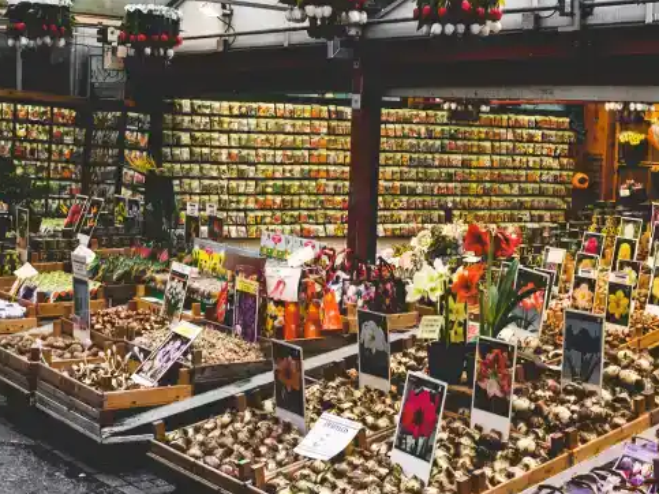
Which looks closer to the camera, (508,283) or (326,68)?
(508,283)

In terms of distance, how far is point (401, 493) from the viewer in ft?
16.5

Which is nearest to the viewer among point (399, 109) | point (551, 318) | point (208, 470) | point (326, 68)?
point (208, 470)

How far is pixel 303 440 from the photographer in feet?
18.9

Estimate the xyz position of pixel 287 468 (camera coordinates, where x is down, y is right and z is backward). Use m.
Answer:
(1.14, -0.22, -5.58)

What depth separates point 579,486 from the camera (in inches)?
162

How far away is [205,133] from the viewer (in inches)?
613

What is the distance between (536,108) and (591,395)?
11.3 meters

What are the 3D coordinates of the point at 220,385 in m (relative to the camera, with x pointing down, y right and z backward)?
(0.92, -0.72, -7.21)

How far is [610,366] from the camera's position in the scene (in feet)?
20.4

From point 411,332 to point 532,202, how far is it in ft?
29.1

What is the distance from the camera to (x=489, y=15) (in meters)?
6.99

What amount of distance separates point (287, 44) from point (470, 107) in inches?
133

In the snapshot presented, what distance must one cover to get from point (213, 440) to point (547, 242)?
7.15 metres

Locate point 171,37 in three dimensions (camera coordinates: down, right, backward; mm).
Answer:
(-2098, -1583, -10933)

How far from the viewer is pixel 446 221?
1537 centimetres

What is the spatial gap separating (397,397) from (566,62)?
415 cm

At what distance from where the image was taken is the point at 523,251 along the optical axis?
11.2 m

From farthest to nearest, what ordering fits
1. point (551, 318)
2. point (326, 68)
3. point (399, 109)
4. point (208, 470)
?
point (399, 109), point (326, 68), point (551, 318), point (208, 470)

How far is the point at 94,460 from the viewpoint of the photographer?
24.0 ft

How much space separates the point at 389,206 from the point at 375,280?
23.8ft

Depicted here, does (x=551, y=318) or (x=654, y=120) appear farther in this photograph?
(x=654, y=120)

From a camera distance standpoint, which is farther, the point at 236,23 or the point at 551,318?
the point at 236,23
